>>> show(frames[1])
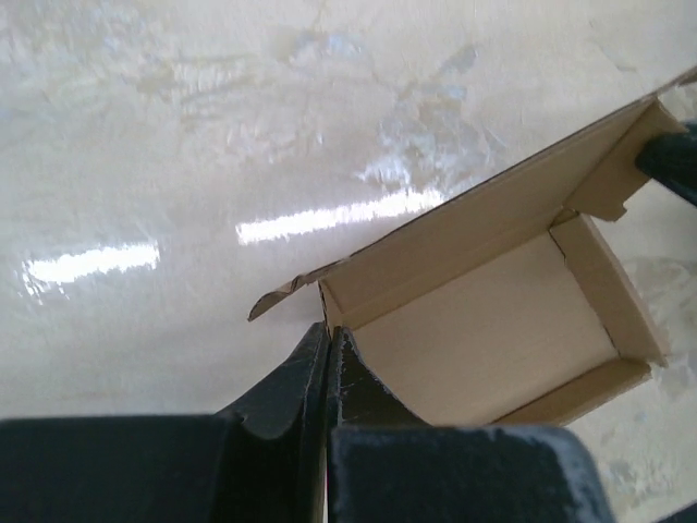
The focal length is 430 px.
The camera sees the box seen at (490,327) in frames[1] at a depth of twenty-five centimetres.
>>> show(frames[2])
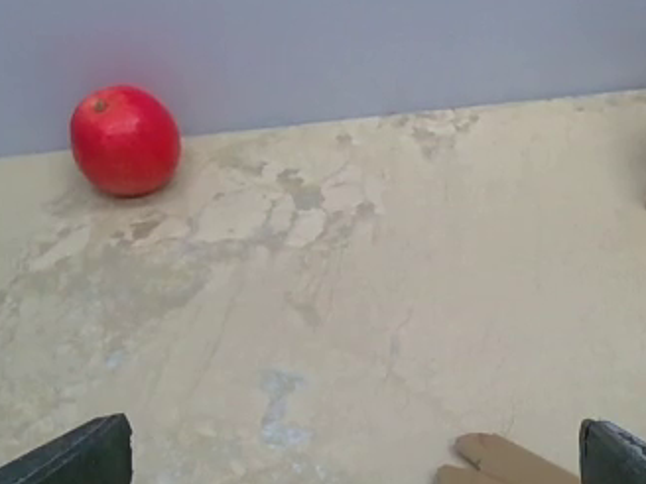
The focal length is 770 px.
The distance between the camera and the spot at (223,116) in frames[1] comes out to twenty-two centimetres.
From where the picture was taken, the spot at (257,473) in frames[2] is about forty-seven centimetres away.
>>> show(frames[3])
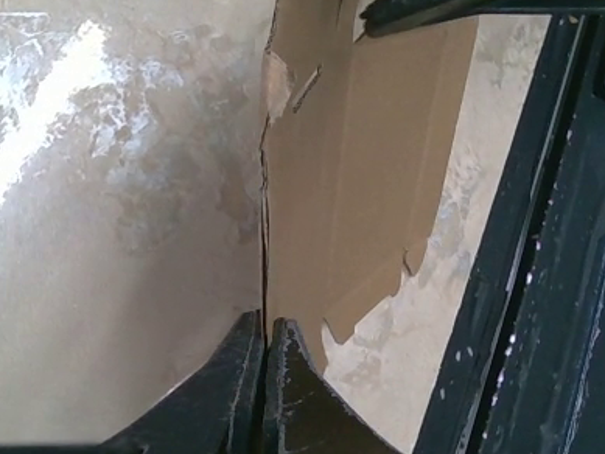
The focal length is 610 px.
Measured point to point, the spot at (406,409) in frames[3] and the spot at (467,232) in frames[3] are eleven centimetres apart.
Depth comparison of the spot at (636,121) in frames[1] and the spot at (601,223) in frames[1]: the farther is the spot at (601,223) in frames[1].
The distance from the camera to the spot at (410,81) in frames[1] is twenty-five centimetres.
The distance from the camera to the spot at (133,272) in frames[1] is twenty-one centimetres.
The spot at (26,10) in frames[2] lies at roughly fifty-six centimetres from the camera.
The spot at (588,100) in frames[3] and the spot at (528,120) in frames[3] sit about six centimetres from each other.
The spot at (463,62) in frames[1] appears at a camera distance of twenty-six centimetres.
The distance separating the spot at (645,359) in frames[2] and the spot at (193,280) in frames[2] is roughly thirty-three centimetres.
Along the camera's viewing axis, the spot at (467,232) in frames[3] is thirty-seven centimetres out.
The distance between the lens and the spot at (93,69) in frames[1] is twenty-one centimetres.
